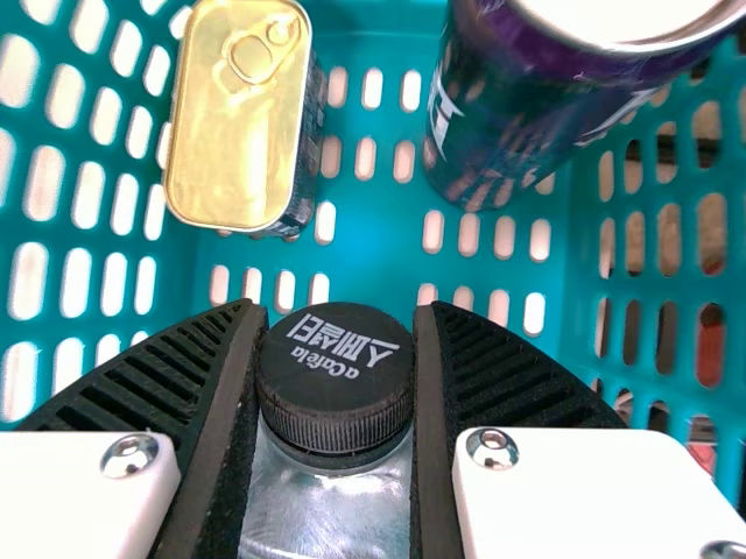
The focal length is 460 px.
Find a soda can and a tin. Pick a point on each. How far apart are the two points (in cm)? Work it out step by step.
Soda can: at (537, 76), depth ~ 9.3 cm
Tin: at (241, 171), depth ~ 19.0 cm
Difference across the image ~ 8.9 cm
Depth difference = 19.0 - 9.3 = 9.7 cm
Distance = sqrt(difference across the image**2 + depth difference**2) = sqrt(8.9**2 + 9.7**2) = 13.2 cm
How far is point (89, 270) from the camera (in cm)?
17.7
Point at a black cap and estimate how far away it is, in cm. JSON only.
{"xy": [335, 379], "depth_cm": 10.3}
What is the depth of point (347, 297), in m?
0.236
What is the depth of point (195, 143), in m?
0.192
